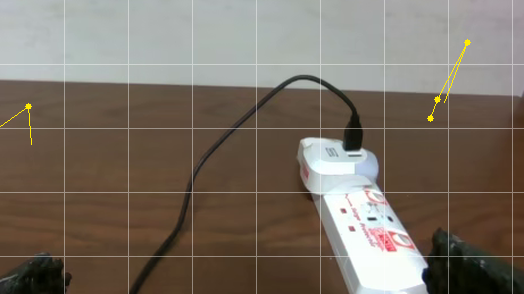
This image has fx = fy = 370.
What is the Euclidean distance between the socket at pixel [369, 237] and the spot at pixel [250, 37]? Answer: About 0.384 m
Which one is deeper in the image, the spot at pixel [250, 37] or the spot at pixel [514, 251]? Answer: The spot at pixel [250, 37]
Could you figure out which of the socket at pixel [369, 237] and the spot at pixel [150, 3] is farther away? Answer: The spot at pixel [150, 3]
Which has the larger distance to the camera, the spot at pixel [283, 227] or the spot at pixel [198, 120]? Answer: The spot at pixel [198, 120]
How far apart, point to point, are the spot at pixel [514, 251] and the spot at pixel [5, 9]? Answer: About 0.695 m
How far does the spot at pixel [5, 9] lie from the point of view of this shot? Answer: About 0.510 m
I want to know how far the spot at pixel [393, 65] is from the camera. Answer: About 0.638 m
